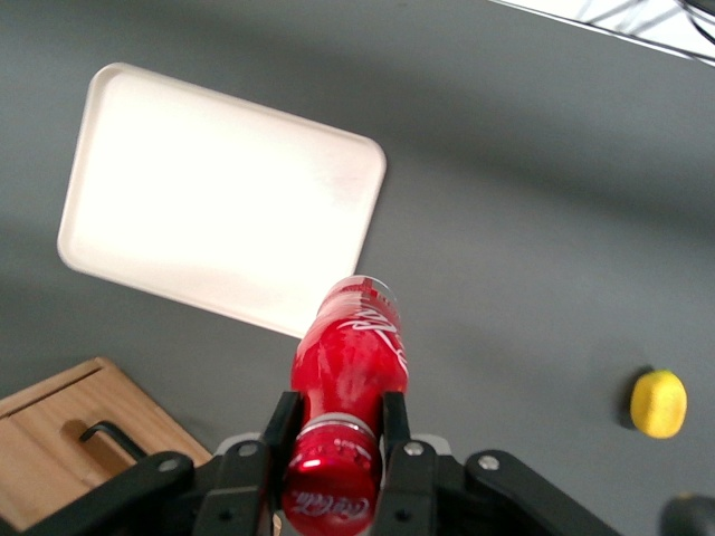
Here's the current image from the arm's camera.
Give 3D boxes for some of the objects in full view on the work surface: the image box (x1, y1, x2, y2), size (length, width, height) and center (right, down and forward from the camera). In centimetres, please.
1. yellow lemon: [630, 370, 687, 439]; [8.2, 5.1, 3.8]; [37.9, 16.9, 53.7] cm

